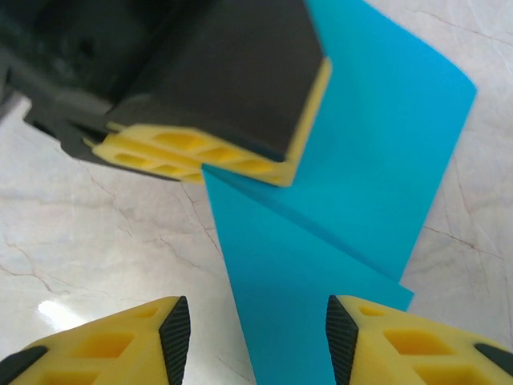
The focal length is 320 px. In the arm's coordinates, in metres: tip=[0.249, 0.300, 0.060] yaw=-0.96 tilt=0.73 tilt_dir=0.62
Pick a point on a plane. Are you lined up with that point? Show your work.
Plane: at (321, 257)
Going straight down, the gripper lands at: (258, 306)
Gap right in the image: about 0.026 m
Gap up in the image: about 0.017 m
Image right, in the arm's axes = (cos(yaw), sin(yaw)) = (cos(-0.96), sin(-0.96)) = (0.574, -0.819)
Image up, in the arm's axes = (-sin(yaw), cos(yaw)) = (0.819, 0.574)
Move = gap right * image right + gap up * image up = 0.026 * (0.574, -0.819) + 0.017 * (0.819, 0.574) = (0.029, -0.012) m
Goal = tip + move = (0.249, 0.300) + (0.029, -0.012) = (0.278, 0.288) m
Length of the move = sqrt(0.029^2 + (-0.012)^2) = 0.031 m
Lined up (within 0.02 m)? 0.031 >= 0.02, so no
